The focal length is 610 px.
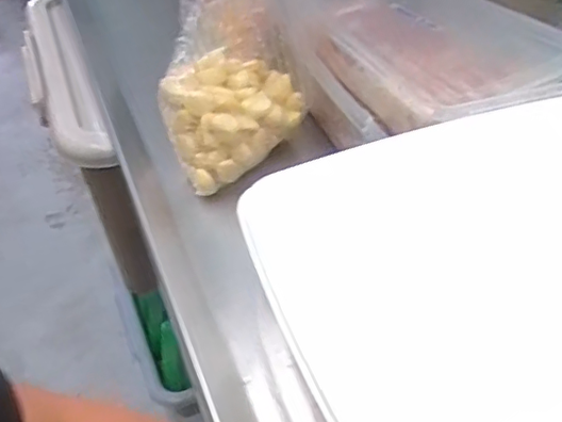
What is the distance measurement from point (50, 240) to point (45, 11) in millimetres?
886

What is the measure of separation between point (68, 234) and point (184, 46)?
125.4cm

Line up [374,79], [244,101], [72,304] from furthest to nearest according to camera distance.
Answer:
[72,304] → [244,101] → [374,79]

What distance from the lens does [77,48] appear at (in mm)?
1016

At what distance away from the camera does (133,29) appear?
1025mm

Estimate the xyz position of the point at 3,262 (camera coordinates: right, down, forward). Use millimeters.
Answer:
(-720, 131, 1640)

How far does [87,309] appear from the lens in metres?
1.521

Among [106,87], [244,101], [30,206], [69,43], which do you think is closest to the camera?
[244,101]

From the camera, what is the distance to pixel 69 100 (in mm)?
1141

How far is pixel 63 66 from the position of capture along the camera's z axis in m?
1.050

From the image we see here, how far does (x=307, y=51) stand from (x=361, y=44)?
0.179 ft

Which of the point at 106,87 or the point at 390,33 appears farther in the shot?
the point at 106,87

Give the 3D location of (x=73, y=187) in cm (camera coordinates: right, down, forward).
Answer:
(-58.2, -7.0, 175.2)

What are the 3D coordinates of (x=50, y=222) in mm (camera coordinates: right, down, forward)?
(-620, 28, 1687)

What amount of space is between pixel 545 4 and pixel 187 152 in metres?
0.351

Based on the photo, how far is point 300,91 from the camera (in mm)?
565

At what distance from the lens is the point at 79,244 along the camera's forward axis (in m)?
1.627

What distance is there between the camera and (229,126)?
0.515 m

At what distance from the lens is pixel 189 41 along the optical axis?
0.511 m

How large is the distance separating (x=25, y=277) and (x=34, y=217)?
0.178m

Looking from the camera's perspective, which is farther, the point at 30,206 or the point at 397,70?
the point at 30,206

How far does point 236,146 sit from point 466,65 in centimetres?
20.8

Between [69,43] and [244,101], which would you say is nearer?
[244,101]
